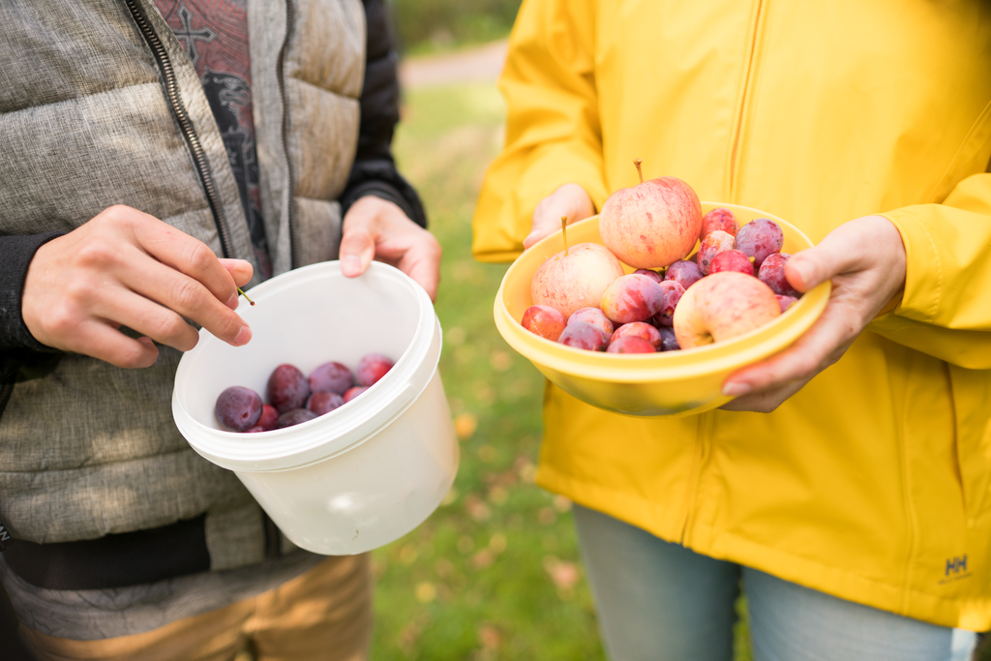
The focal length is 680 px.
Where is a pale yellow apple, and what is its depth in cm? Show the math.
Location: (723, 308)
Opposite edges: (674, 325), (773, 292)
Size in pixels = sqrt((773 - 674)^2 + (325 - 292)^2) = 104 px
Actual size: about 6.7 cm
Depth = focal length * actual size / size in pixels = 680 * 6.7 / 104 = 43.8 cm
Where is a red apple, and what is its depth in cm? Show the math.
Location: (651, 222)
Opposite edges: (602, 237), (701, 207)
Size in pixels = sqrt((701 - 602)^2 + (237 - 207)^2) = 103 px
Actual size: about 7.9 cm
Depth = focal length * actual size / size in pixels = 680 * 7.9 / 103 = 52.2 cm
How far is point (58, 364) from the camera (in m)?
0.497
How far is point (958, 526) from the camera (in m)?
0.522
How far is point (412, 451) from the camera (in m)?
0.521
